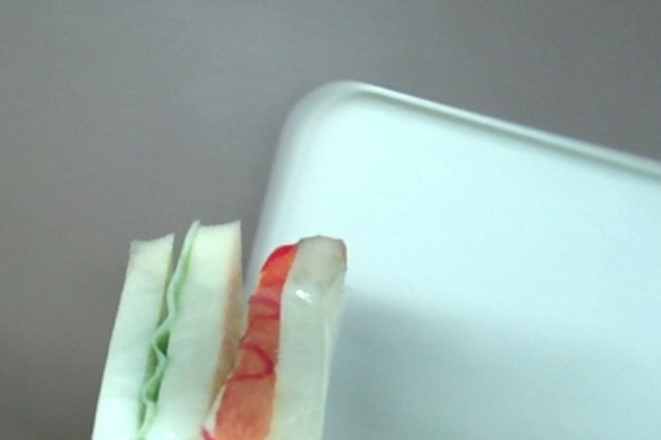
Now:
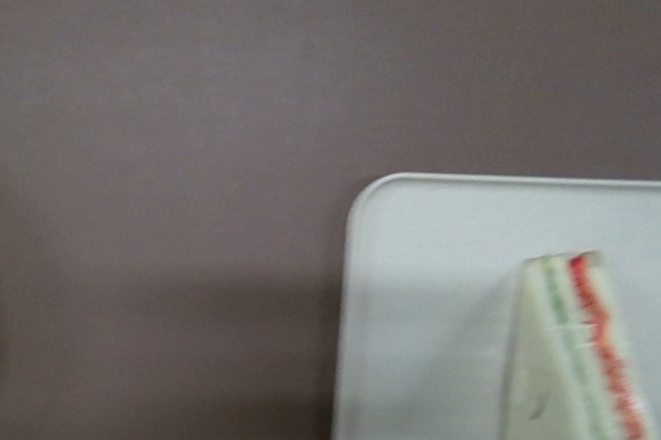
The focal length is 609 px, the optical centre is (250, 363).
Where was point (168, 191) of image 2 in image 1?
[77, 47]
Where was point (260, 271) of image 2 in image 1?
[170, 173]
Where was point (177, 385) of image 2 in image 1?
[49, 292]
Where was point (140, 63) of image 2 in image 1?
out of view
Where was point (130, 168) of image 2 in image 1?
[36, 6]
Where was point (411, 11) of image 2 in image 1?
out of view
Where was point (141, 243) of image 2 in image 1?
[35, 105]
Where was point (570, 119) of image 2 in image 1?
[587, 64]
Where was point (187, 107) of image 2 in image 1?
out of view
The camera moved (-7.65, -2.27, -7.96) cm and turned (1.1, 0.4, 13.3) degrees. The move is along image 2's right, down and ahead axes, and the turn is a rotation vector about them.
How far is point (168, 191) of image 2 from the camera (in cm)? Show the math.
Same point in image 1: (77, 47)
Lens distortion: small
Without the rotation = (77, 47) rotated by (-1.1, -0.4, -13.3) degrees = (8, 109)
Disparity in x = 8 - 168 = -160 px
Pixels from centre = 8 - 250 = -242 px
Depth = (focal length * move right - pixels from centre * move ahead) / disparity = (609 * (-7.65) - (-242) * (-7.96)) / (-160) = (-4658.85 - 1926.32) / (-160) = -6585.17 / (-160) = 41.2 cm
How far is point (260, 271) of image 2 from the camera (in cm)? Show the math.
Same point in image 1: (170, 173)
Lens distortion: small
Without the rotation = (170, 173) rotated by (-1.1, -0.4, -13.3) degrees = (126, 209)
Disparity in x = 126 - 260 = -134 px
Pixels from centre = 126 - 250 = -124 px
Depth = (focal length * move right - pixels from centre * move ahead) / disparity = (609 * (-7.65) - (-124) * (-7.96)) / (-134) = (-4658.85 - 987.04) / (-134) = -5645.89 / (-134) = 42.1 cm
